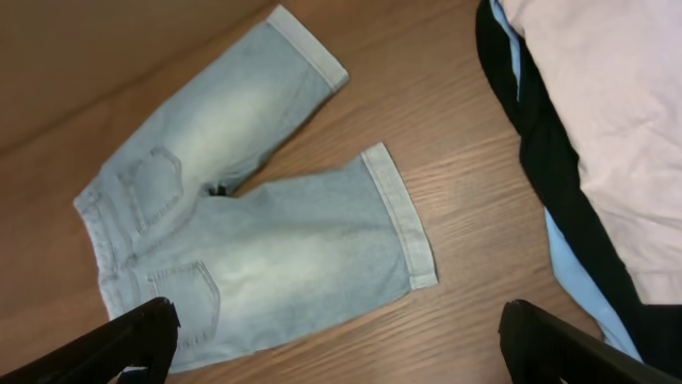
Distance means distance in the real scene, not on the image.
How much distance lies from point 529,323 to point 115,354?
92 mm

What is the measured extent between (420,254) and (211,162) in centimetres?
36.9

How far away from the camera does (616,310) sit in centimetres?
34.7

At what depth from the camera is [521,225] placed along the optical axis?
0.411m

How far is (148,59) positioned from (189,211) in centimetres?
31.2

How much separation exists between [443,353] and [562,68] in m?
0.347

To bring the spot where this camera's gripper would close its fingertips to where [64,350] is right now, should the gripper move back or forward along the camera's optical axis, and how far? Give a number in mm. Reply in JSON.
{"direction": "back", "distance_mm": 31}

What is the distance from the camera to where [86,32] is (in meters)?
0.552

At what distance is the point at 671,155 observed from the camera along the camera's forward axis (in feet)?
1.101

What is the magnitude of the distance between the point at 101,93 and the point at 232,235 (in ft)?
1.462

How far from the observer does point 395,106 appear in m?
0.494

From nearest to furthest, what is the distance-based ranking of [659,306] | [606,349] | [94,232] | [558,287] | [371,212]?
[606,349] < [659,306] < [558,287] < [371,212] < [94,232]

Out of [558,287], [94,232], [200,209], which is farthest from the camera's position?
[94,232]

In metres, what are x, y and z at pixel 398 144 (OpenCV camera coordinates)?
(0.084, -0.064, 0.482)

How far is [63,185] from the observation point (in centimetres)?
70.1

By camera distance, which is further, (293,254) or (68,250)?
(68,250)

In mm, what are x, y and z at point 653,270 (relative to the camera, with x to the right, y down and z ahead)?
(309, 78, 336)

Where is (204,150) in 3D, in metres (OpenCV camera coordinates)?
(-0.228, -0.068, 0.587)

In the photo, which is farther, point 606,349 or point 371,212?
point 371,212

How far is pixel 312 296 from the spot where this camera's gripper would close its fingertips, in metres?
0.402

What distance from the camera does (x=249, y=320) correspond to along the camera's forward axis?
50.5 cm

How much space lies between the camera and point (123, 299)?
1.943ft

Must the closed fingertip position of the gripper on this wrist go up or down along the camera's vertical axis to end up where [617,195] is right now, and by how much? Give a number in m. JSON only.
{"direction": "up", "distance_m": 0.030}

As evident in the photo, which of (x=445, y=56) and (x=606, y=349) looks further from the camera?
(x=445, y=56)

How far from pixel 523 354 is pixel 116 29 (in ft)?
2.308

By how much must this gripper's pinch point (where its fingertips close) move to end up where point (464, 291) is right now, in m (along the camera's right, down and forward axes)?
(0.154, 0.088, 0.324)

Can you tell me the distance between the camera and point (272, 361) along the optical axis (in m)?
0.483
